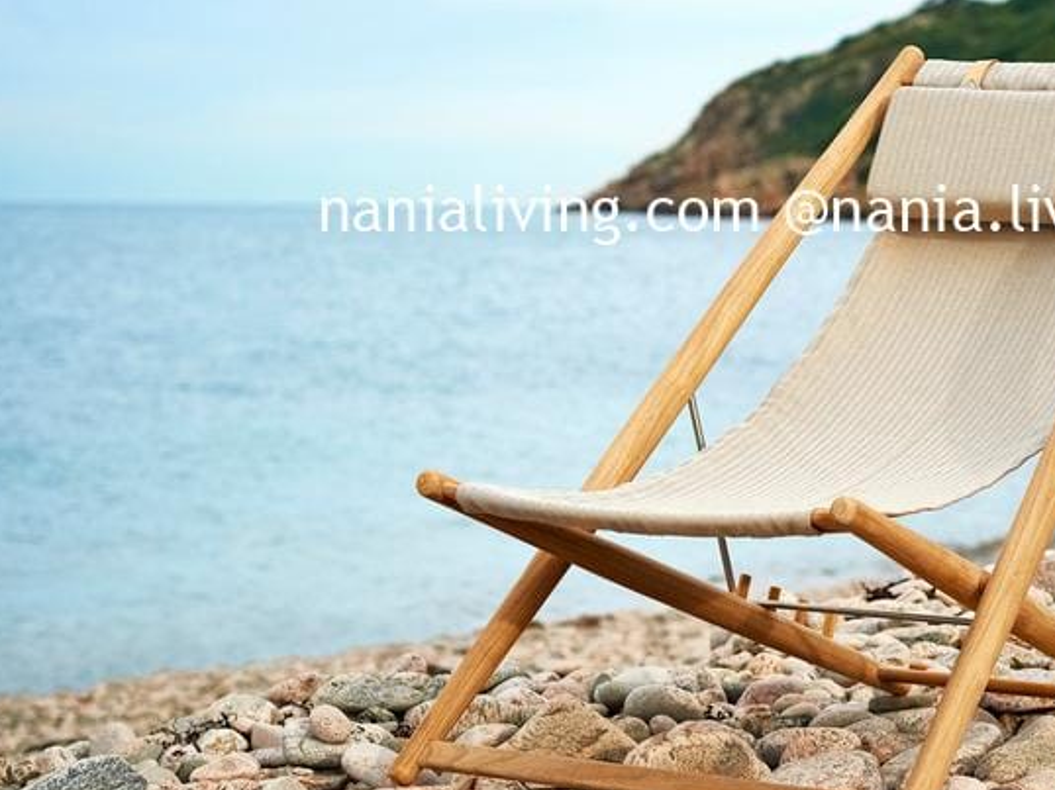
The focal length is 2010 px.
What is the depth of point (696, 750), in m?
3.270
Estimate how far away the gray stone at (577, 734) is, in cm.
349.6
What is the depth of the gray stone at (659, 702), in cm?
372.3
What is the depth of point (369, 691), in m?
3.945
